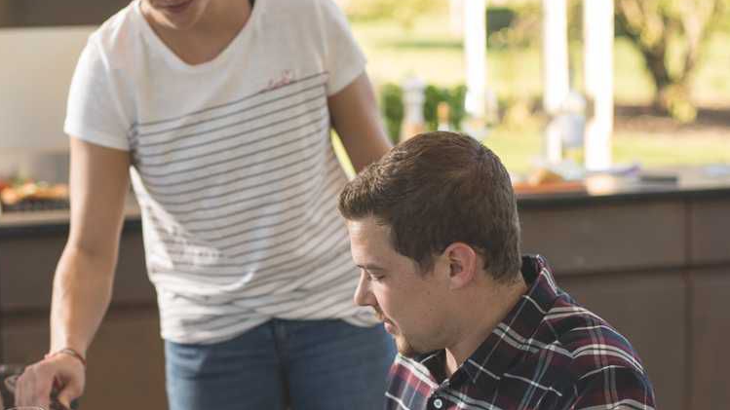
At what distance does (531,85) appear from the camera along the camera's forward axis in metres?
8.93

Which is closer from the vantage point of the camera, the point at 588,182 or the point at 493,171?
the point at 493,171

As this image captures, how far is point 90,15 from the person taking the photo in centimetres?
369

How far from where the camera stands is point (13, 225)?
324 centimetres

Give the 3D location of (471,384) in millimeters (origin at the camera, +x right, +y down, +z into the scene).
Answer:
(123, 208, 1598)

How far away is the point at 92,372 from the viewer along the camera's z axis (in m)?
3.36

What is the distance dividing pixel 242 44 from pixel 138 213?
126 centimetres

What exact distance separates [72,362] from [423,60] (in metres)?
7.05

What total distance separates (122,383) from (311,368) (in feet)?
3.92

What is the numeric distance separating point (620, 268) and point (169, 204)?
1742 mm

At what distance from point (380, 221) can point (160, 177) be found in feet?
2.75

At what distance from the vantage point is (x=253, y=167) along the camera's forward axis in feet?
7.49

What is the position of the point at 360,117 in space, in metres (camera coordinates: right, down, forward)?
(-0.01, -0.15, 2.33)

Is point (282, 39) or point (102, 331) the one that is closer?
point (282, 39)

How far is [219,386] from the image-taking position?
232cm

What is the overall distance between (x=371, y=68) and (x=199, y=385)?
21.7 ft

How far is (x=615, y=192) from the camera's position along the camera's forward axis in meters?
3.68

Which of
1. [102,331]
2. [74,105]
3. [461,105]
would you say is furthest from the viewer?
[461,105]

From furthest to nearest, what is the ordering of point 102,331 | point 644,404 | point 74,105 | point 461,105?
point 461,105
point 102,331
point 74,105
point 644,404

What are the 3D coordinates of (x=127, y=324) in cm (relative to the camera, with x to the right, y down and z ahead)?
(-58, 29, 337)

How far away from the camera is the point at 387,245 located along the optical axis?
1.56m

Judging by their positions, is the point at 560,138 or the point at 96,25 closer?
the point at 96,25

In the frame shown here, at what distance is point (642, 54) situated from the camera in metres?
9.07
